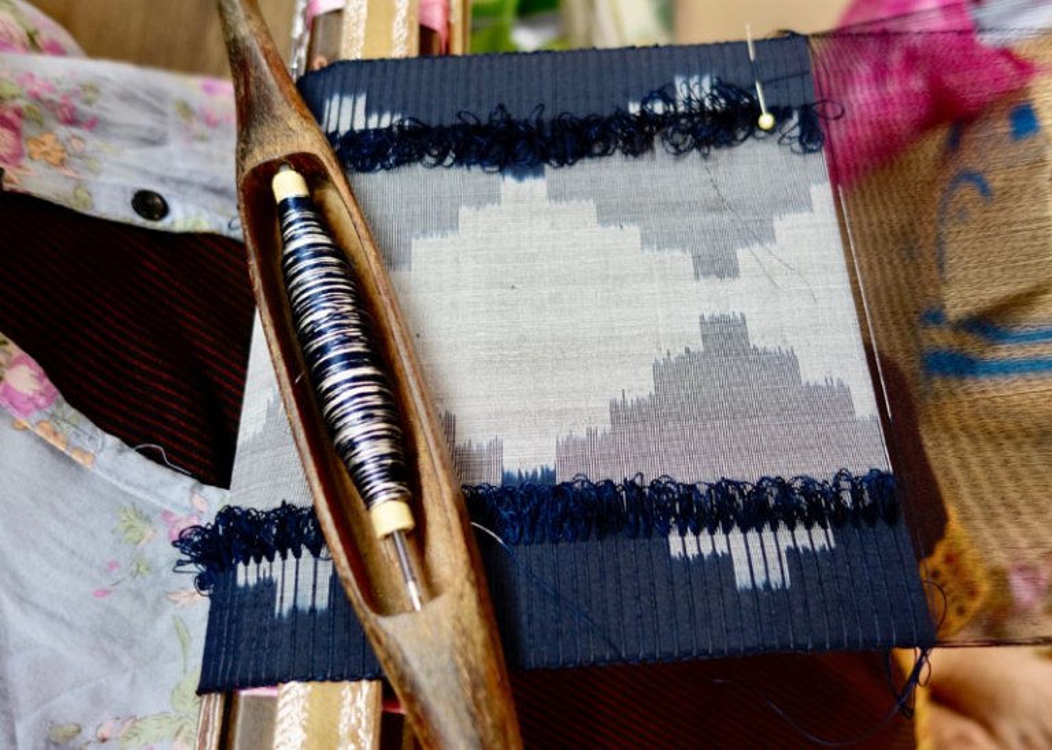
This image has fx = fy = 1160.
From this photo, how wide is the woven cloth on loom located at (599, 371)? Probably around 17.2 cm.
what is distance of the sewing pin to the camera 35.5 cm or so.
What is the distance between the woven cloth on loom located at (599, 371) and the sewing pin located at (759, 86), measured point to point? I'd say 10.7 cm.
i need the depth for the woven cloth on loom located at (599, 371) 32.2 cm, roughly.
